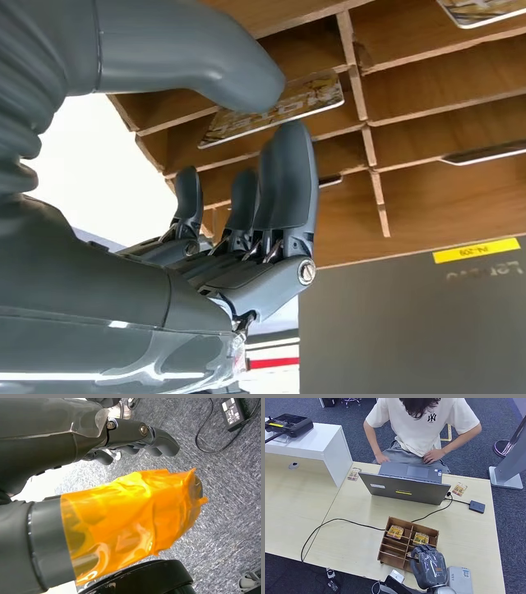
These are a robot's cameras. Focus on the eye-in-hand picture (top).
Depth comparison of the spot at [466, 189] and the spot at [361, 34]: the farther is the spot at [466, 189].
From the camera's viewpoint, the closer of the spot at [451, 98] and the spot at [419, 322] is the spot at [451, 98].
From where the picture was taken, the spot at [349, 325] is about 13.0 inches away.
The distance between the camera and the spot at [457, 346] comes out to 11.0 inches.
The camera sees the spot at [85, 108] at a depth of 11.2 inches.
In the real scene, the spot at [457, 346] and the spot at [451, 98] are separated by 8.8 inches, point to point.
